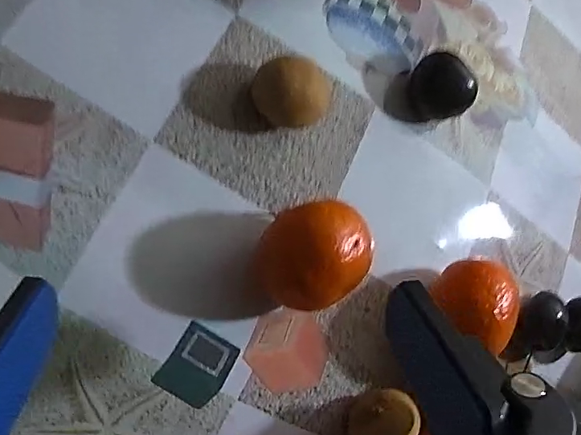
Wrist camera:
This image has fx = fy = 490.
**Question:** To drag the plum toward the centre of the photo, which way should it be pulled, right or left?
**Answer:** left

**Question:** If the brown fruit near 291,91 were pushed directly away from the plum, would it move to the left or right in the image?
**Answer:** left

